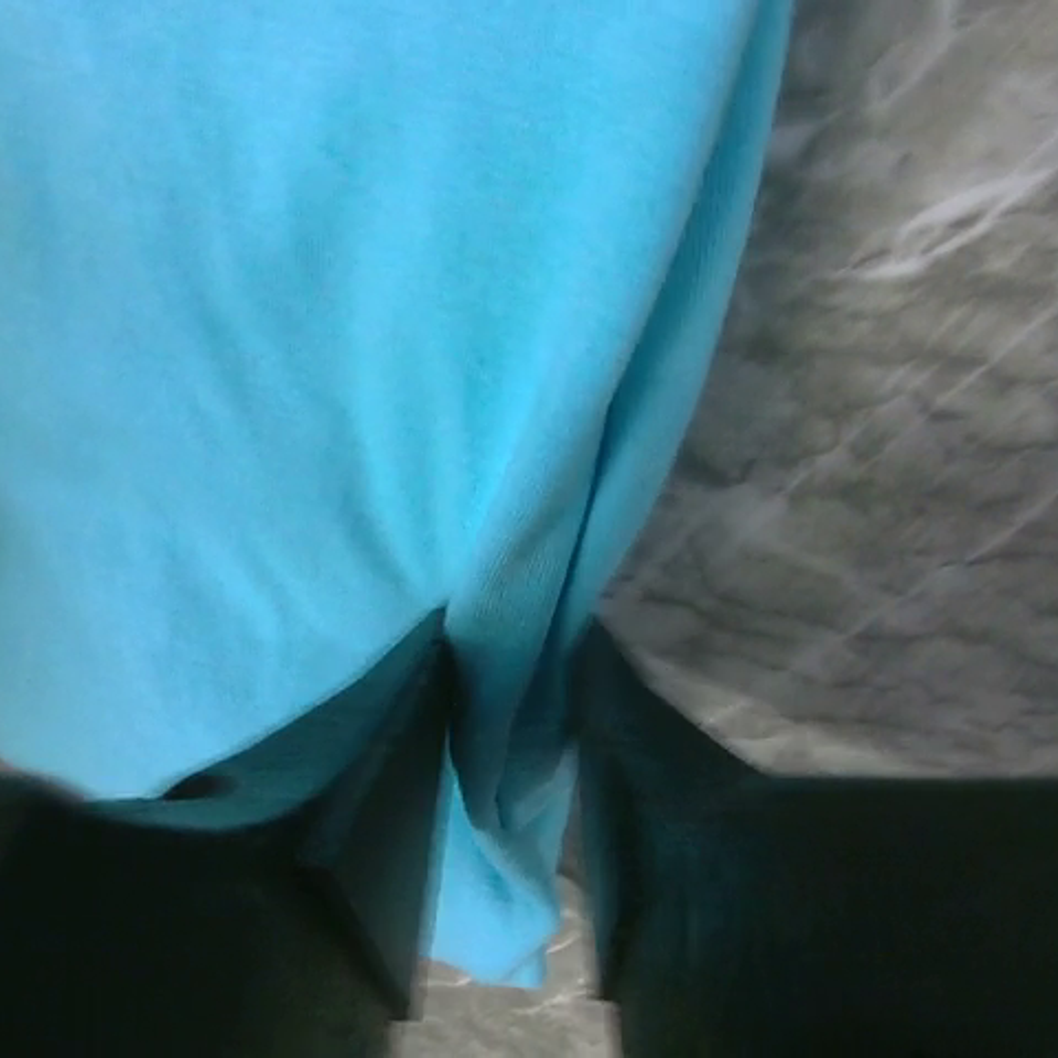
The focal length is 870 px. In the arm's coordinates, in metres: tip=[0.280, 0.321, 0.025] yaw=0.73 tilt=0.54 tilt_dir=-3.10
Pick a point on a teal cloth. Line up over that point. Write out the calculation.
Teal cloth: at (292, 318)
Going straight down, the gripper lands at: (511, 632)
Offset right in the picture ≈ -0.033 m
Offset up in the picture ≈ 0.053 m
Picture right, in the arm's axes = (cos(yaw), sin(yaw)) = (cos(0.73), sin(0.73)) = (0.745, 0.667)
Picture up, in the arm's axes = (-sin(yaw), cos(yaw)) = (-0.667, 0.745)
Move = offset right × picture right + offset up × picture up = -0.033 × (0.745, 0.667) + 0.053 × (-0.667, 0.745) = (-0.060, 0.017) m
New position = tip + move = (0.280, 0.321) + (-0.060, 0.017) = (0.220, 0.338) m
Distance to move = √((-0.060)² + 0.017²) = 0.062 m
Lined up before the move (within 0.02 m)? 0.062 ≥ 0.02, so no
